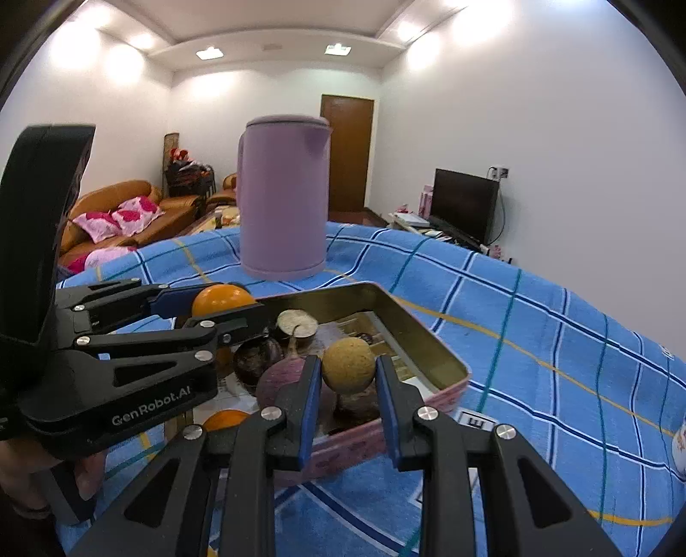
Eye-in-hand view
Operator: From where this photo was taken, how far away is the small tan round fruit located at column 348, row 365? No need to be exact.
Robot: 11 cm
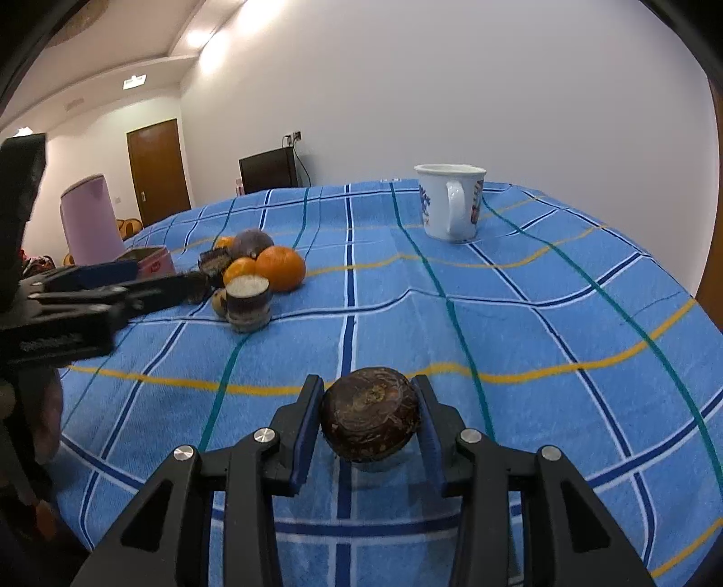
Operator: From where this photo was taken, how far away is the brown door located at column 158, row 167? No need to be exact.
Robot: 295 cm
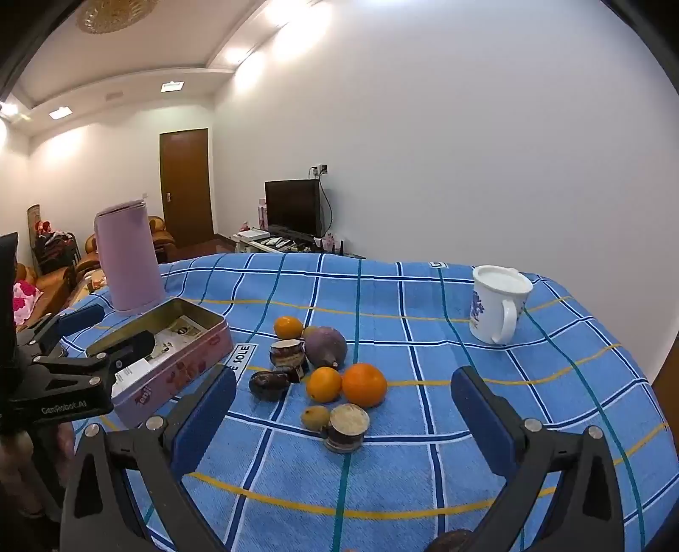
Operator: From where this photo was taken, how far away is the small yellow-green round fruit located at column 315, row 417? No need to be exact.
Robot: 22 cm
